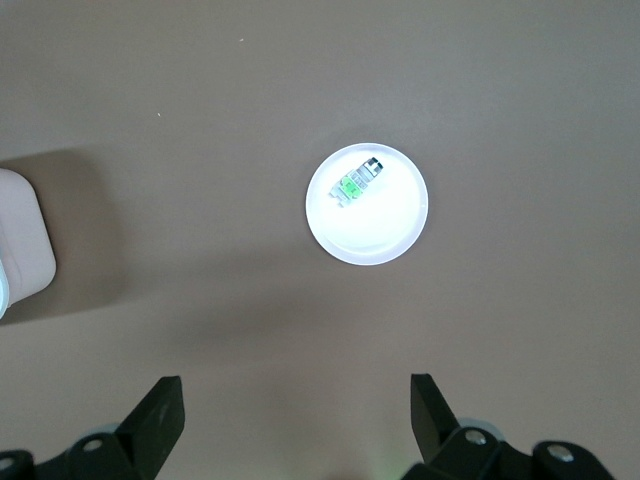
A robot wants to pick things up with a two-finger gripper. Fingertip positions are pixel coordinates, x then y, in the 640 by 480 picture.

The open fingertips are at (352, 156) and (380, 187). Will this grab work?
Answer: Yes

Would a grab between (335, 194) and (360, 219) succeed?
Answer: No

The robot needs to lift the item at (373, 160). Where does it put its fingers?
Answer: [[344, 167], [370, 192]]

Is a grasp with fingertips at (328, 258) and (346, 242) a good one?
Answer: Yes

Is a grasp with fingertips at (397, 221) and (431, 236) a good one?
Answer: Yes

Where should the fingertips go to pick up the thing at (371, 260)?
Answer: [[392, 168], [406, 149]]

